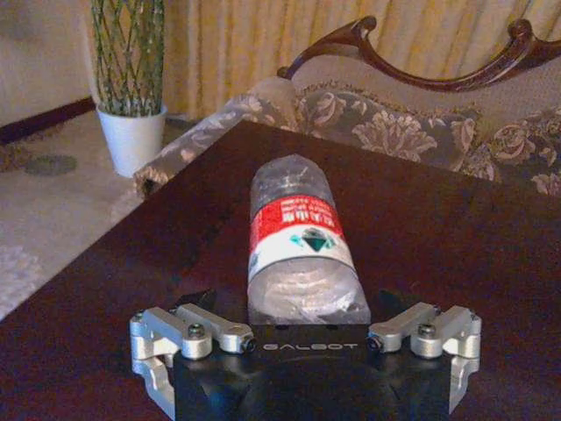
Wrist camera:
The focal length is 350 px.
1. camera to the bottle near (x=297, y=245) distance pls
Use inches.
~7.8 in
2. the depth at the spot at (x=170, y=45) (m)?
~2.146 m
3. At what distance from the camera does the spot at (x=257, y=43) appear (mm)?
~2043 mm
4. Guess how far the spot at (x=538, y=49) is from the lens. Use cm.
~130.7 cm
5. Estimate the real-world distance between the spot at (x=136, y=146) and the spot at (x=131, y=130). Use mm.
~88 mm
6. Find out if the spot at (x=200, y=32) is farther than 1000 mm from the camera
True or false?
True
